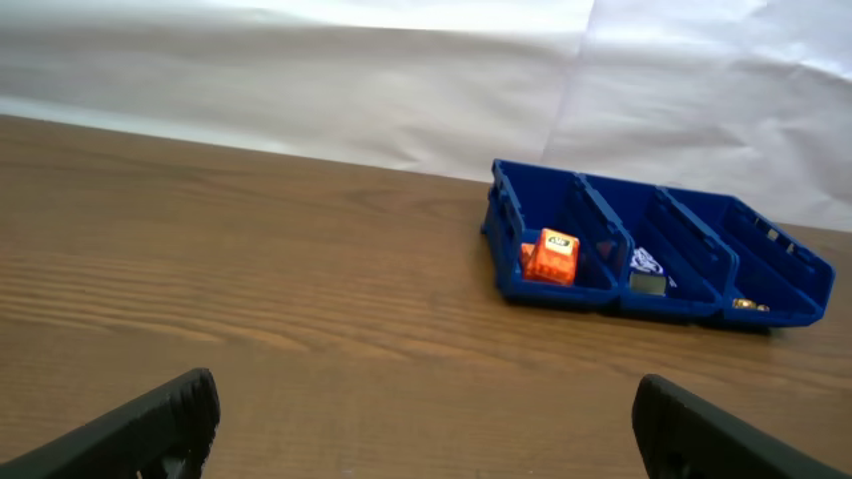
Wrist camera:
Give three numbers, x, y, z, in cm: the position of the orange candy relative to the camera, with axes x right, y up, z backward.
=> (12.3, -1.4, -39.4)
